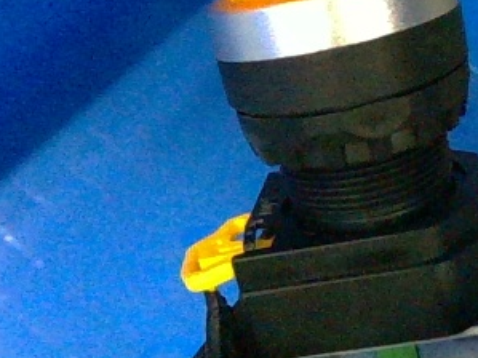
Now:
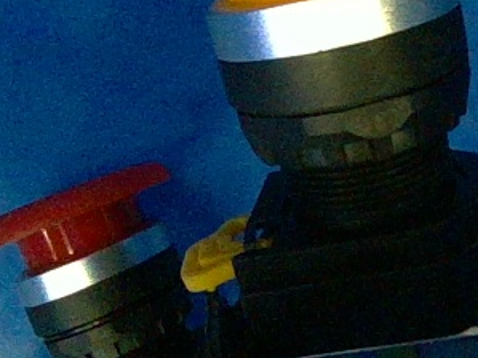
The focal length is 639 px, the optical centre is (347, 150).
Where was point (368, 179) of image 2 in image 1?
moved
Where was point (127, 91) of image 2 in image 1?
hidden
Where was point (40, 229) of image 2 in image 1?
hidden
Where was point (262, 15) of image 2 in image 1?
moved
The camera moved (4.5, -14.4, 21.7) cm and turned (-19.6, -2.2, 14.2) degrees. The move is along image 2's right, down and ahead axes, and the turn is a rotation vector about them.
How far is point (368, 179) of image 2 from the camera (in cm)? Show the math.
Same point in image 1: it moved, so can't triangulate
Estimated depth: about 7.4 cm
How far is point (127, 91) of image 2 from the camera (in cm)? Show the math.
Same point in image 1: hidden, so can't triangulate
Estimated depth: about 14.9 cm
